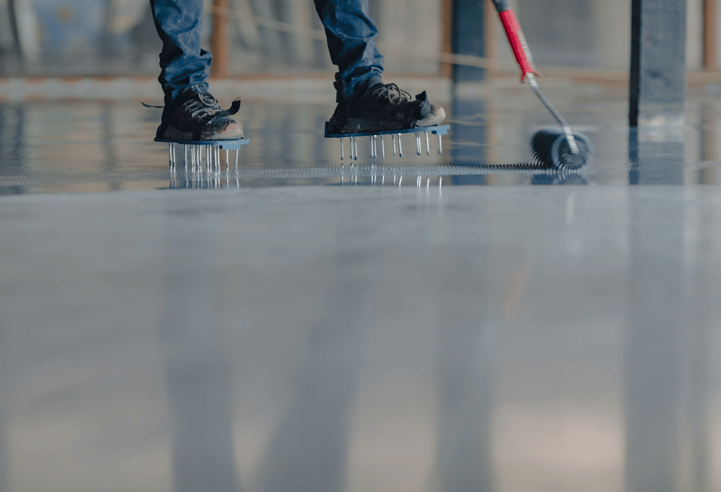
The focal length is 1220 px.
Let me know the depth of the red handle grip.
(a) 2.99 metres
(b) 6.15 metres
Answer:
(a)
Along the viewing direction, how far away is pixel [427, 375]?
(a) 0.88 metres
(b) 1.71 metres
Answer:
(b)
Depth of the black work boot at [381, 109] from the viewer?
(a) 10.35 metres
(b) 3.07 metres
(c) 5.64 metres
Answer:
(b)
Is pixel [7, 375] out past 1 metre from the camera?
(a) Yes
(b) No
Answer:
(a)
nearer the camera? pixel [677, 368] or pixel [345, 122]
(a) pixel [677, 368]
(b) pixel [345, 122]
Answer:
(a)
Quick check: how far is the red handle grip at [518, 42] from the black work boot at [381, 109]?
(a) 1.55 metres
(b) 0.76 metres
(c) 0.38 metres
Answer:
(c)
